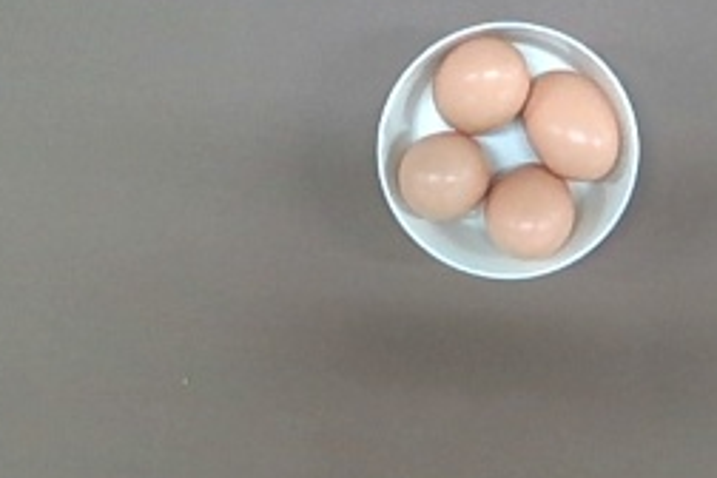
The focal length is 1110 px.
**Question:** Suppose you set the orange-brown egg at (567, 118) and the white bowl at (462, 246) one over the other. Which one could be fully concealed beneath the other, the orange-brown egg at (567, 118) or the white bowl at (462, 246)?
[1] the white bowl
[2] the orange-brown egg
**Answer:** 2

**Question:** Placing ten identical items end to end, which would make the longer row: ten of the white bowl at (462, 246) or the top egg at (479, 83)?
[1] the top egg
[2] the white bowl
**Answer:** 2

